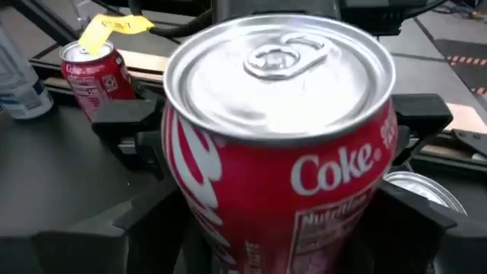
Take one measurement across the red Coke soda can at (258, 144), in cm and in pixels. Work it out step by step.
True size ≈ 5.9 cm
Opposite edges: (163, 144), (395, 144)
Size in the image = 395 − 163 = 232 px
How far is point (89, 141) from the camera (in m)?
0.340
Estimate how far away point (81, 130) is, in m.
0.352
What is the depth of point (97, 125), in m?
0.117
